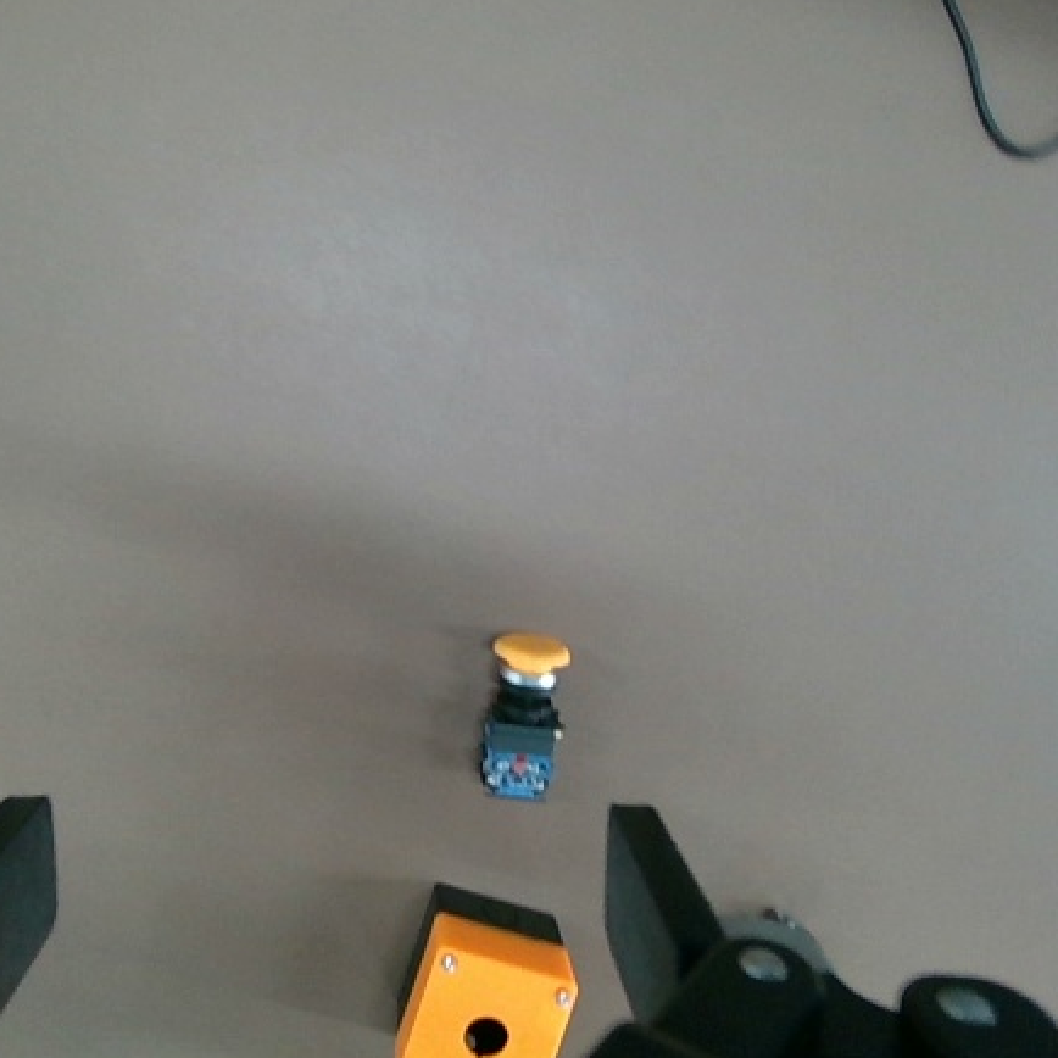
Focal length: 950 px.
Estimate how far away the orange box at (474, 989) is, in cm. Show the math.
Real size ≈ 8.0 cm
Opposite edges: (411, 971), (568, 1016)
Size in the image = √((568 - 411)² + (1016 - 971)²) = 163 px
Depth = focal length × real size / size in the image = 950 × 8.0 / 163 = 46.6 cm
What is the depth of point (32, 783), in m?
0.510
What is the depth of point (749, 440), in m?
0.490
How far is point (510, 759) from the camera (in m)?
0.481
